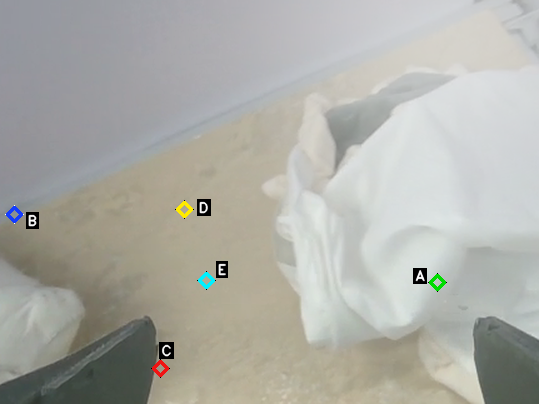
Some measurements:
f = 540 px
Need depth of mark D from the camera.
67.9 cm
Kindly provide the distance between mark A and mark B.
62.8 cm
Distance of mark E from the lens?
60.9 cm
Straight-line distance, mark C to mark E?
10.5 cm
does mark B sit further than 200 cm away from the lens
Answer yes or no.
no
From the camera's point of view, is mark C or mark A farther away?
mark C
